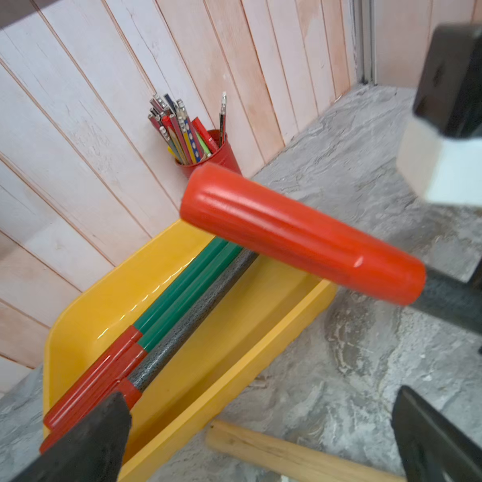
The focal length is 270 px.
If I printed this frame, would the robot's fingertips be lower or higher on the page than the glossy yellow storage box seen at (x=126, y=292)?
lower
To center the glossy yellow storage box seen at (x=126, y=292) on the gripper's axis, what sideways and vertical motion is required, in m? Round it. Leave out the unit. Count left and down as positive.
(0.20, 0.15)
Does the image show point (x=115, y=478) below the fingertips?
yes
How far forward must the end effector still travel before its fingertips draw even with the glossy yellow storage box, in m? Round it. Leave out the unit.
0.27
